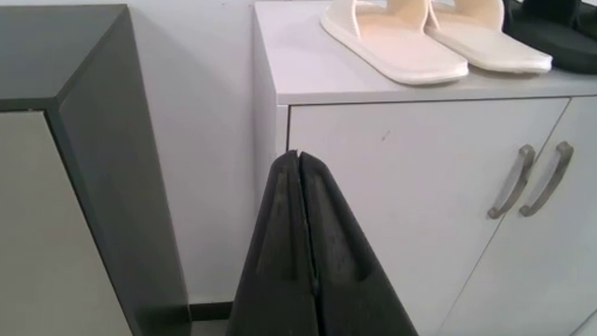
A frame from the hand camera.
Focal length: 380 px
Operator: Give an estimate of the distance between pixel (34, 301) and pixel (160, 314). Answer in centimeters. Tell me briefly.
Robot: About 24.2 centimetres, straight-line.
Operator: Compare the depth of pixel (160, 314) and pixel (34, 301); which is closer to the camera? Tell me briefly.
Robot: That's pixel (34, 301).
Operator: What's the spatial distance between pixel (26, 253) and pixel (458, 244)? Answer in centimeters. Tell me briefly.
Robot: Roughly 51.4 centimetres in a straight line.
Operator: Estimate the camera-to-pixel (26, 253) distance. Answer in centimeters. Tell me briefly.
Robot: 38.1 centimetres or so.
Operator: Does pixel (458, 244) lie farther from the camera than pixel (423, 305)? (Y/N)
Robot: N
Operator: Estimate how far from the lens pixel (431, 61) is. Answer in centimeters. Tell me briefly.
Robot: It's 38.4 centimetres away.
